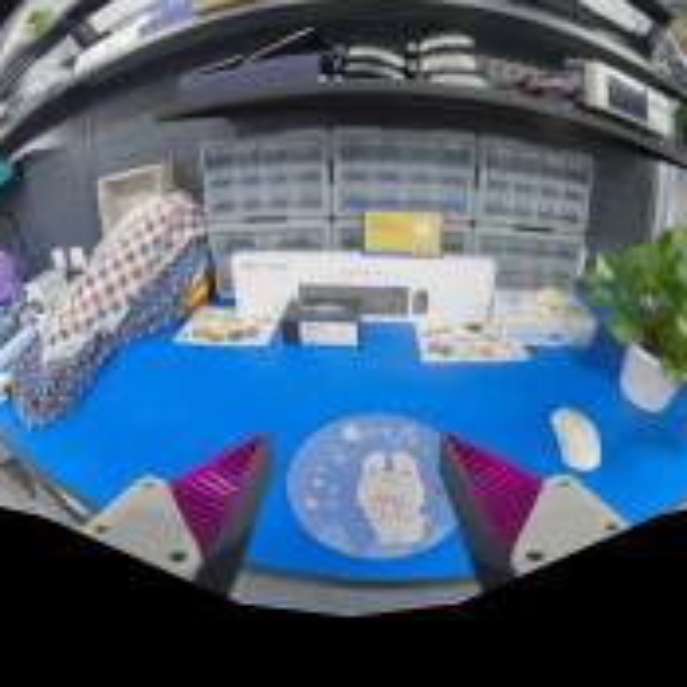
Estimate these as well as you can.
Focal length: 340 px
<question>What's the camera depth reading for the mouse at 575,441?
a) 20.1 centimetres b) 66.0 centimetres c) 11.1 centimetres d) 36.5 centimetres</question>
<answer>d</answer>
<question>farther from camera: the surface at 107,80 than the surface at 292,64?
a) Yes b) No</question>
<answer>a</answer>
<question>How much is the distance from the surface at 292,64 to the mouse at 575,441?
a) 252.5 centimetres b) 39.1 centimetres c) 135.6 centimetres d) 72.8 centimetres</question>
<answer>d</answer>
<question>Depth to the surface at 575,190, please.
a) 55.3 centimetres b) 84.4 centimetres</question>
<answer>a</answer>
